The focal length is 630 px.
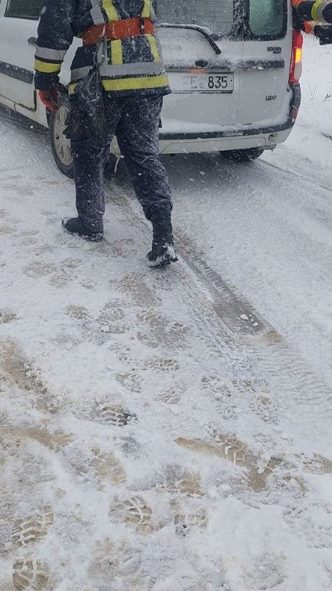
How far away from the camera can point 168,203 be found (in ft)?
11.6

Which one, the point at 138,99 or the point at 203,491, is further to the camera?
the point at 138,99

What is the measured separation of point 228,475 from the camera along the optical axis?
2159 mm

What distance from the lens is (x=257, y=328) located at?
3024 millimetres

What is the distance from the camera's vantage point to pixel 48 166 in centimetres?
504

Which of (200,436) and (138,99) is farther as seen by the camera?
(138,99)

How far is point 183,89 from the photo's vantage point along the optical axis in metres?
4.26

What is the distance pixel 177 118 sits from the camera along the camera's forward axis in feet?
14.2

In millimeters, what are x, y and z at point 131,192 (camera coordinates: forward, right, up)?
(4716, -263, 777)

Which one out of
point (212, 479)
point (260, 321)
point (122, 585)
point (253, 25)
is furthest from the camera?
point (253, 25)

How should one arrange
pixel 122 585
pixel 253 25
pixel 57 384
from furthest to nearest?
pixel 253 25
pixel 57 384
pixel 122 585

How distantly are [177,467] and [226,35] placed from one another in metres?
3.25

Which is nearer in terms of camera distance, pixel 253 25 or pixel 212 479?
pixel 212 479

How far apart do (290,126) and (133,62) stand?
1986 millimetres

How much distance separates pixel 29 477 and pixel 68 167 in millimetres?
3046

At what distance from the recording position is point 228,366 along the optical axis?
273 centimetres

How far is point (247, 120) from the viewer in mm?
4617

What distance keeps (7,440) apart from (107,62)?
2.01 meters

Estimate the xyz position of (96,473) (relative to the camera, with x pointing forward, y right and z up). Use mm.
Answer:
(2132, -225, -573)

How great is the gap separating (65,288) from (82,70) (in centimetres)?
122

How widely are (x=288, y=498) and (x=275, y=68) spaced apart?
3488mm

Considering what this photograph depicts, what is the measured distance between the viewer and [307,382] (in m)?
2.66

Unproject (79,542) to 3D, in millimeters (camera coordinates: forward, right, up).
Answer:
(1894, -246, -700)
